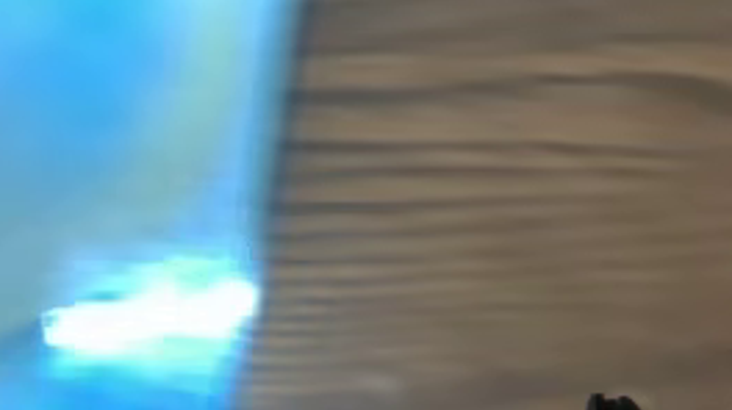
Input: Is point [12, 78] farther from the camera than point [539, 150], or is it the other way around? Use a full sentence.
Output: Of point [12, 78] and point [539, 150], the camera is farther from point [539, 150].
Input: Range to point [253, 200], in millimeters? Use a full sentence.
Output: Point [253, 200] sits 158 mm from the camera.
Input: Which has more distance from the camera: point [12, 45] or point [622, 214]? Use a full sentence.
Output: As for point [622, 214] and point [12, 45], the farther away is point [622, 214].
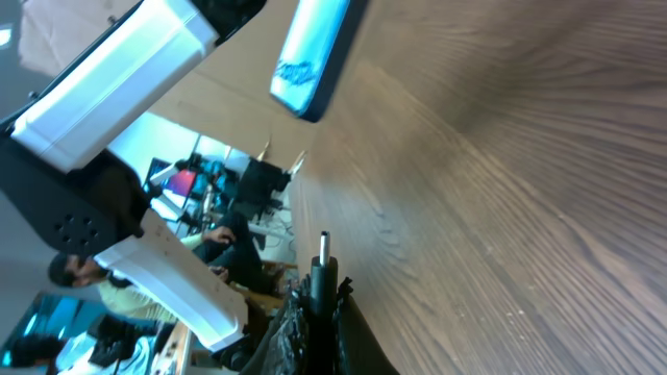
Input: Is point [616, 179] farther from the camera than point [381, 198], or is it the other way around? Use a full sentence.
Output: Of point [616, 179] and point [381, 198], the camera is farther from point [381, 198].
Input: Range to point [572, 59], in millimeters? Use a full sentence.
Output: Point [572, 59] sits 328 mm from the camera.
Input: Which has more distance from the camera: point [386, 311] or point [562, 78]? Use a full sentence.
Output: As for point [562, 78] and point [386, 311], the farther away is point [386, 311].
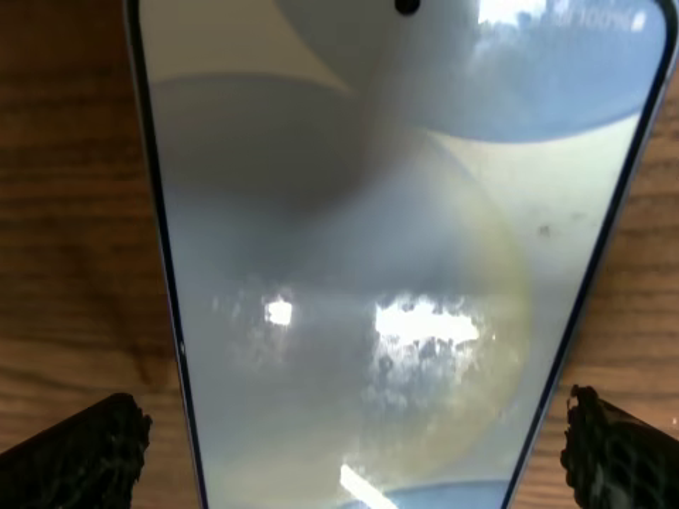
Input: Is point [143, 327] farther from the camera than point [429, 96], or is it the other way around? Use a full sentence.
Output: Of point [143, 327] and point [429, 96], the camera is farther from point [143, 327].
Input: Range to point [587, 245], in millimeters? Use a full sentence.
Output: Point [587, 245] sits 84 mm from the camera.
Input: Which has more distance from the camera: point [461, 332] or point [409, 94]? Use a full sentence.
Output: As for point [409, 94] and point [461, 332], the farther away is point [461, 332].
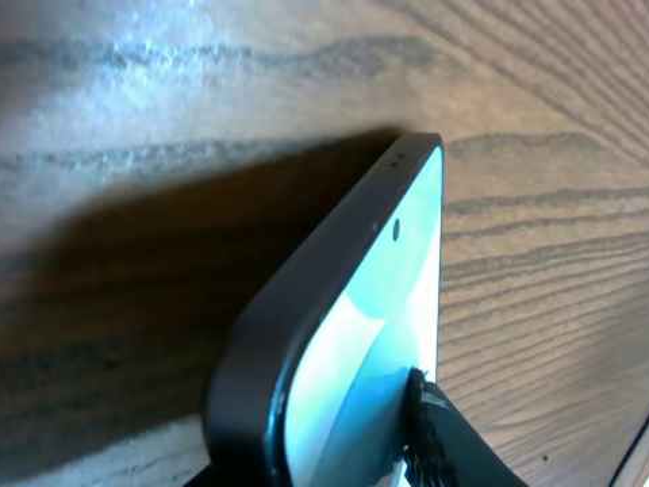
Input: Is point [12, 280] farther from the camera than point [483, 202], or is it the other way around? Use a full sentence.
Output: Of point [12, 280] and point [483, 202], the camera is farther from point [483, 202].
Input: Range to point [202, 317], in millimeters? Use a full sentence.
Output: Point [202, 317] sits 83 mm from the camera.
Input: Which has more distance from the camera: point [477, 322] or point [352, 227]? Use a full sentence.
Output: As for point [352, 227] and point [477, 322], the farther away is point [477, 322].
